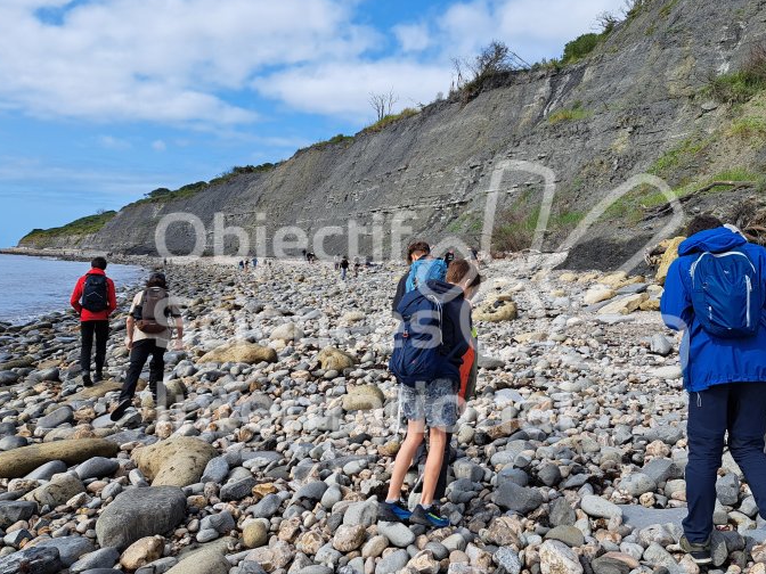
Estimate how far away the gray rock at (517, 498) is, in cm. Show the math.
Opposite edges: (493, 491), (542, 503)
Physical size ≈ 35.4 cm
Size in the image = sqrt((542 - 493)^2 + (503 - 491)^2) = 50 px
Focal length ≈ 560 px
Distance from the camera = focal length * physical size / size in the image = 560 * 35.4 / 50 = 396.5 cm
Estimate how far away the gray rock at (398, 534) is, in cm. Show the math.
Opposite edges: (380, 521), (408, 546)
Physical size ≈ 23.3 cm
Size in the image = sqrt((408 - 380)^2 + (546 - 521)^2) = 38 px
Distance from the camera = focal length * physical size / size in the image = 560 * 23.3 / 38 = 343.4 cm
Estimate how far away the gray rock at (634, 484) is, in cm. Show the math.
Opposite edges: (618, 490), (653, 478)
Physical size ≈ 26.6 cm
Size in the image = sqrt((653 - 618)^2 + (490 - 478)^2) = 37 px
Distance from the camera = focal length * physical size / size in the image = 560 * 26.6 / 37 = 402.6 cm
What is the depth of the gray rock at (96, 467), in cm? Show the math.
Opposite edges: (73, 470), (119, 465)
Physical size ≈ 41.1 cm
Size in the image = sqrt((119 - 73)^2 + (470 - 465)^2) = 46 px
Distance from the camera = focal length * physical size / size in the image = 560 * 41.1 / 46 = 500.3 cm
